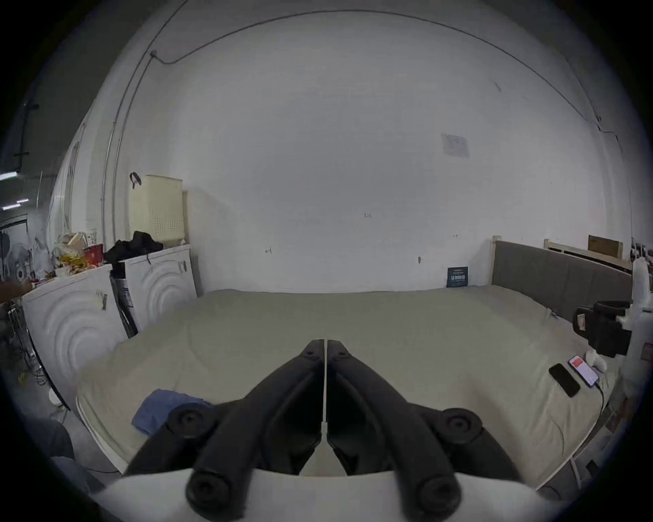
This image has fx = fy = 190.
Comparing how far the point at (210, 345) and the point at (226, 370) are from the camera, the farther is the point at (210, 345).
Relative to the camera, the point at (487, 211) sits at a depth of 102 centimeters.
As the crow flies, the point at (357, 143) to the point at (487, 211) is 102 centimeters.
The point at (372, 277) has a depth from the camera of 118 centimeters.
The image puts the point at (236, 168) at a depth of 113 centimeters.
